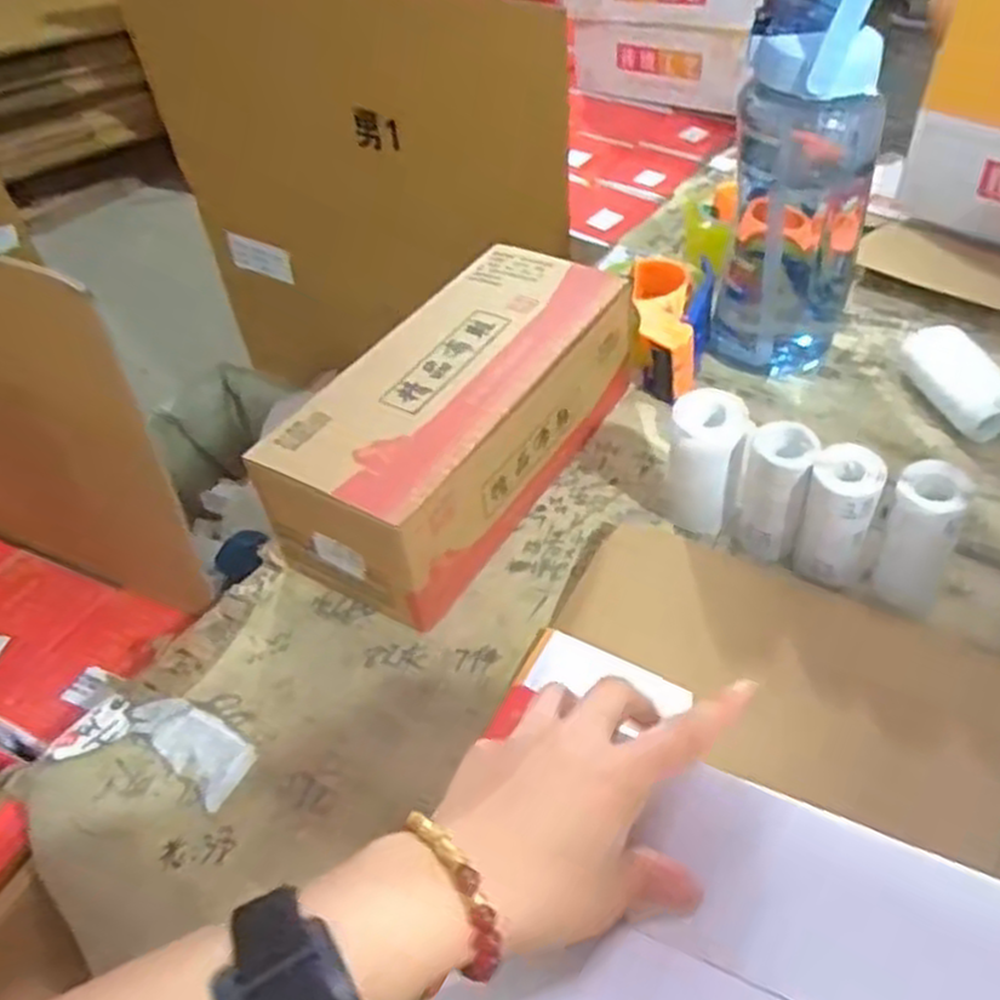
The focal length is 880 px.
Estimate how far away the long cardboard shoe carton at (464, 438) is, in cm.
63.8
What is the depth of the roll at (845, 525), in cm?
56.9
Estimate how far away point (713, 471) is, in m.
0.588
